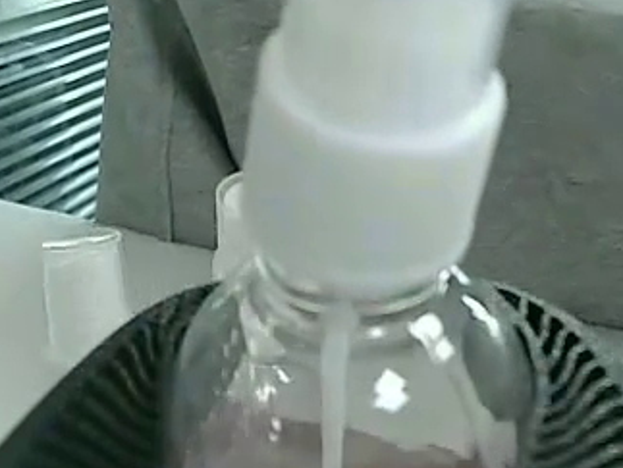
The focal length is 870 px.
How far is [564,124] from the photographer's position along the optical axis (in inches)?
13.66

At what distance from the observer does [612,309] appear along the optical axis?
41.3cm

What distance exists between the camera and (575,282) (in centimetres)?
40.8

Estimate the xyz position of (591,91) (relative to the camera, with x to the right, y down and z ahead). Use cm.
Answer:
(10.9, -5.6, 33.1)

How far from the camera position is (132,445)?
98 mm

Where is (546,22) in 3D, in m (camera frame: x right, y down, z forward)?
(0.088, -0.079, 0.316)

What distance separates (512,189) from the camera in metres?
0.382

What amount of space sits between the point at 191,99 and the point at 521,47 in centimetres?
18.1

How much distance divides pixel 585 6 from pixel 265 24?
0.141 m

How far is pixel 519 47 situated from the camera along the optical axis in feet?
1.075

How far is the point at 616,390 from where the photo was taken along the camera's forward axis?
0.321 ft

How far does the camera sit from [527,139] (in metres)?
0.359

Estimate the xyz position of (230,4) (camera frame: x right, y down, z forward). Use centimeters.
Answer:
(-3.6, -10.1, 38.0)

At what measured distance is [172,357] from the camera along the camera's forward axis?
109 mm
